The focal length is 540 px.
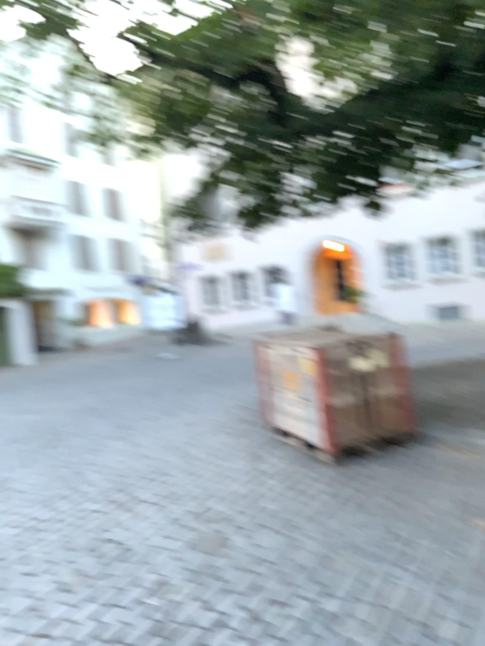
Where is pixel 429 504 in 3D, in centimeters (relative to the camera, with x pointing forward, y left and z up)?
(340, -118, -118)

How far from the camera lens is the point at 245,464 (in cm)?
451

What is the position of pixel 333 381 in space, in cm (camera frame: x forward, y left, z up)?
(468, -79, -56)

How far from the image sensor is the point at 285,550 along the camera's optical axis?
2951 mm

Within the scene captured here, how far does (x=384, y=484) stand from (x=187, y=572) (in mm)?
1623

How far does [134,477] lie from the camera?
4387mm

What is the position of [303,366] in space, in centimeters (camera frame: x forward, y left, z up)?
(461, -52, -42)

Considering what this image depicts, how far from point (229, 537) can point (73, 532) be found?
1068mm

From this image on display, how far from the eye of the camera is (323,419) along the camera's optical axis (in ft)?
14.7

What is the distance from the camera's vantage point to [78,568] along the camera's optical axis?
3023 mm

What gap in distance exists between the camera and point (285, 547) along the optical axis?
2.98 m

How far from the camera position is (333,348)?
4.61 m

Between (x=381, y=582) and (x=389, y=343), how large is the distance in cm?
225

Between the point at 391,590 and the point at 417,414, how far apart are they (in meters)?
2.18

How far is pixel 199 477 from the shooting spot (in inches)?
168

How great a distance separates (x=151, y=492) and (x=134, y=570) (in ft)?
3.73

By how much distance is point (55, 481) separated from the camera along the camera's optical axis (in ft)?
14.4
